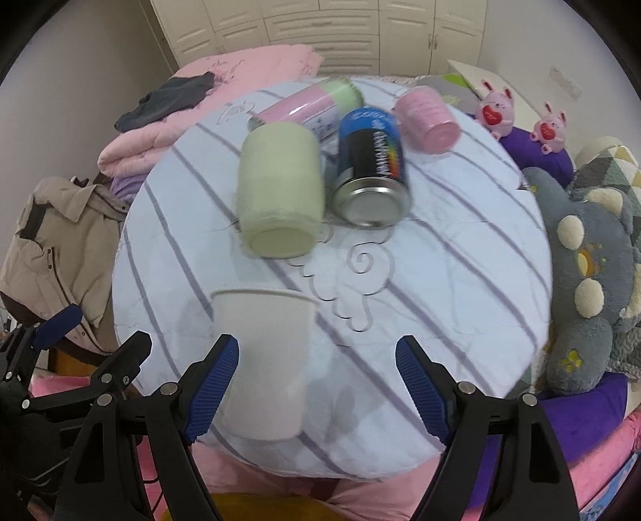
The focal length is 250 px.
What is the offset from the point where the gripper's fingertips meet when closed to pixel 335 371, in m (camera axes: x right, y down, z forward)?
(0.013, 0.033, 0.040)

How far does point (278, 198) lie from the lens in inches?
6.51

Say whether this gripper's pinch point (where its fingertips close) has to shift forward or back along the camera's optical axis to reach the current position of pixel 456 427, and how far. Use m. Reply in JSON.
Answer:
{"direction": "back", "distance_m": 0.074}

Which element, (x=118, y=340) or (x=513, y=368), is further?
(x=118, y=340)

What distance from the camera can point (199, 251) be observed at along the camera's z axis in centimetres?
22.4

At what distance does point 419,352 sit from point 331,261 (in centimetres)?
12.3

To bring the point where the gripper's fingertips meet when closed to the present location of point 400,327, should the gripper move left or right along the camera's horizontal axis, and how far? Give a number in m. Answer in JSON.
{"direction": "right", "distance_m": 0.062}

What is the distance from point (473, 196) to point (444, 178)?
37 millimetres

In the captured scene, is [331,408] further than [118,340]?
No

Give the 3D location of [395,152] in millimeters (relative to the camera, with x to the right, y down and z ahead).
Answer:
(65, -100, 177)

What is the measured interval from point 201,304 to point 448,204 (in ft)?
0.829

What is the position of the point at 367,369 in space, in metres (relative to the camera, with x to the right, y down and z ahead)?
(0.037, 0.068, 0.166)

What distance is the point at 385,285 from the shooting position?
190mm

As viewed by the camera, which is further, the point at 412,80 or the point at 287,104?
the point at 412,80

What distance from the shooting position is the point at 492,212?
0.670 feet

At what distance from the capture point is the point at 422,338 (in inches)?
6.66

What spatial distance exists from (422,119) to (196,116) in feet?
2.595

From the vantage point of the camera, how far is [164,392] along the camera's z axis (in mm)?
66

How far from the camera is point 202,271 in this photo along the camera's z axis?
0.704 feet

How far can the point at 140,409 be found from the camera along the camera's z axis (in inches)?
2.37

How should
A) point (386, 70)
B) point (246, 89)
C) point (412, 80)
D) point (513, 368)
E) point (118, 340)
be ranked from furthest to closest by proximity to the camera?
1. point (386, 70)
2. point (412, 80)
3. point (246, 89)
4. point (118, 340)
5. point (513, 368)

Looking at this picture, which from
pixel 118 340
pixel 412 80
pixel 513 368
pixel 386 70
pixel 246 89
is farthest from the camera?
pixel 386 70

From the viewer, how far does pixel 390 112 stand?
0.284 m

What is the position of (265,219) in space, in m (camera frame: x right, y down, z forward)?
(-0.034, -0.038, 0.163)

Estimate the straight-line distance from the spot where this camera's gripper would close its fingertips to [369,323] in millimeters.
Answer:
64

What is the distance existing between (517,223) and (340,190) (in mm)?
199

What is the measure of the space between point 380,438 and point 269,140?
0.805ft
